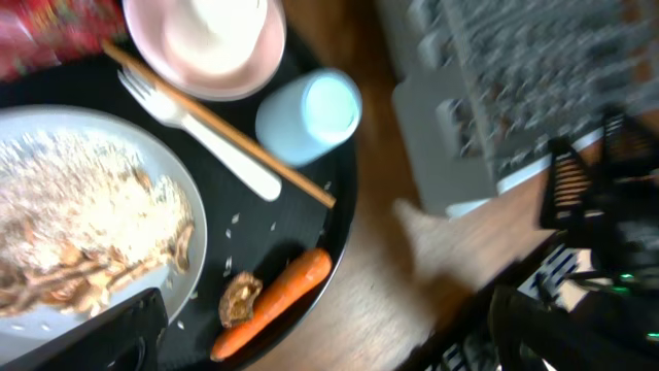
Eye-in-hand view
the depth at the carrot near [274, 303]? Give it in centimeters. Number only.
29.3
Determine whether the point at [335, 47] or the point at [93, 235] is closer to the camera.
point at [93, 235]
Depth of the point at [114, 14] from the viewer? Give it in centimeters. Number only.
25.4
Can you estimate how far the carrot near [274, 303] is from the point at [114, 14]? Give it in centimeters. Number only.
26.5
